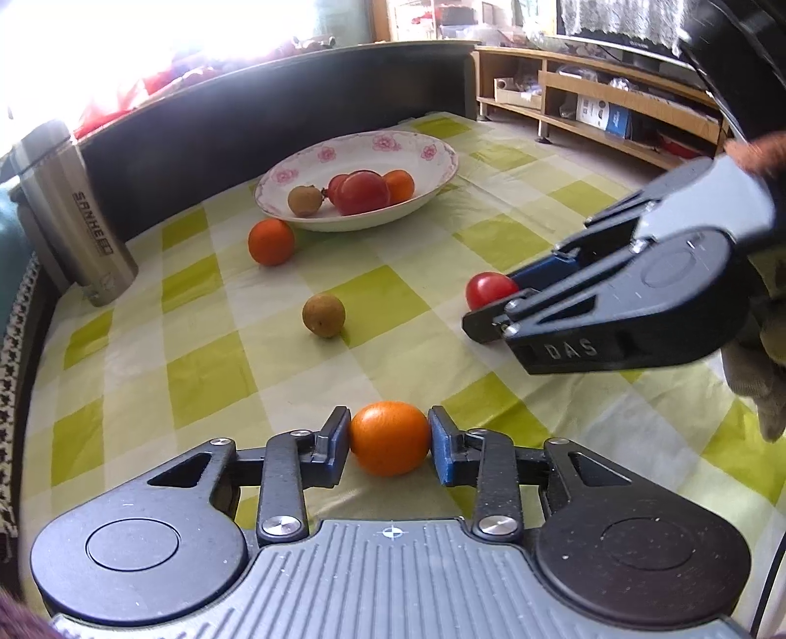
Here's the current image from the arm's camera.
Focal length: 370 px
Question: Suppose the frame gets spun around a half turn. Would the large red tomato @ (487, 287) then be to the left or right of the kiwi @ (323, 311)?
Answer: Left

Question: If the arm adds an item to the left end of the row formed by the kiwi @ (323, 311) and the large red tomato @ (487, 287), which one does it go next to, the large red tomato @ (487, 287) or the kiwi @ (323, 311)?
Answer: The kiwi

